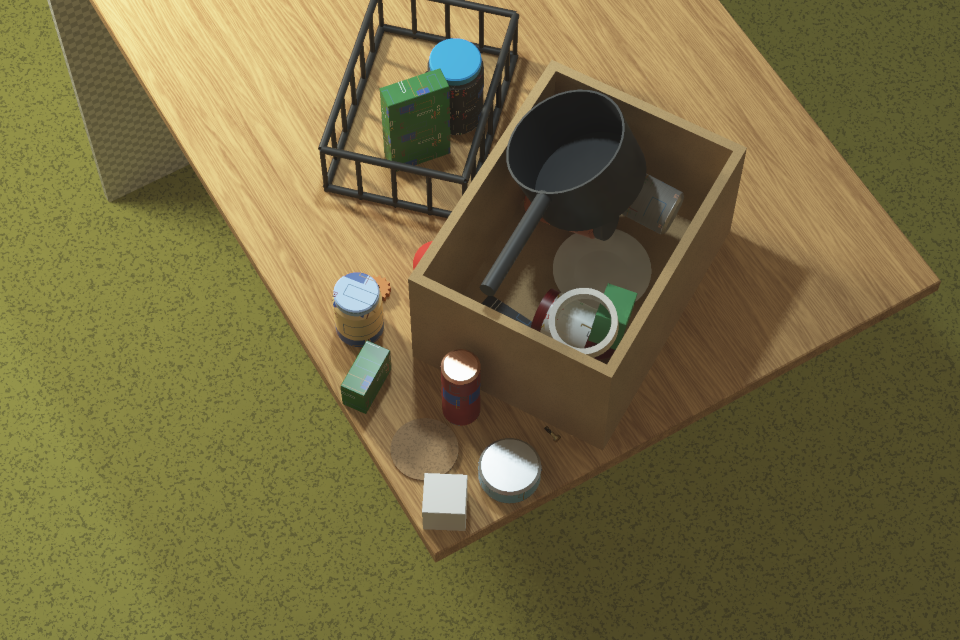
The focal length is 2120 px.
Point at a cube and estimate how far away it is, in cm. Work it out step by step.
Location: (445, 502)
Opposite edges: (443, 529), (446, 474)
Size in the image = √((446 − 443)² + (529 − 474)²) = 55 px
True size ≈ 7.4 cm
Depth = focal length × true size ÷ size in the image = 2120 × 7.4 ÷ 55 = 285.2 cm
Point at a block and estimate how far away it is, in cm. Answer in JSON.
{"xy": [604, 317], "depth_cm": 285.4}
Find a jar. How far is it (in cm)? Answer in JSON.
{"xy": [461, 81], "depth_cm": 303.2}
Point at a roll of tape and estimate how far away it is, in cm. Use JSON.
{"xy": [585, 294], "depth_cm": 284.5}
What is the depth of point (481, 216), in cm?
292.4
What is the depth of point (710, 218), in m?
2.87
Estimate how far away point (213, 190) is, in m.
3.11
